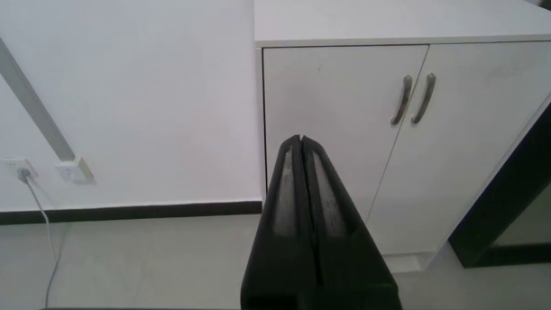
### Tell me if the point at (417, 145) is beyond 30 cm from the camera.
yes

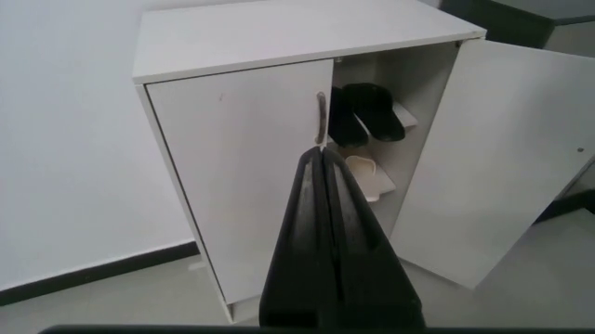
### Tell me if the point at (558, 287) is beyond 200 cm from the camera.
no

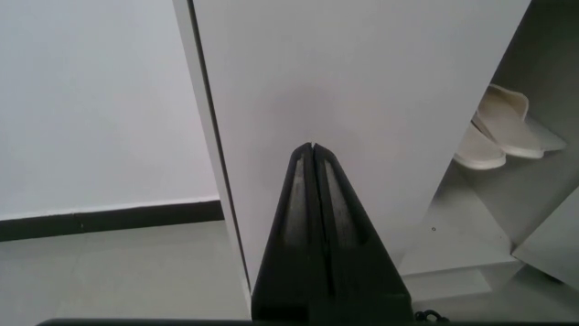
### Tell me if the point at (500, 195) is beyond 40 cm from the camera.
yes

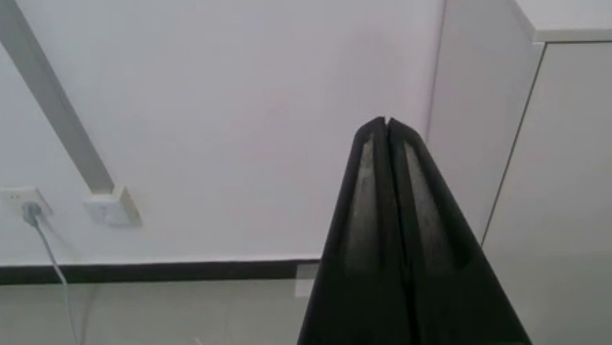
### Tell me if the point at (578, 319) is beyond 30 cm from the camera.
yes

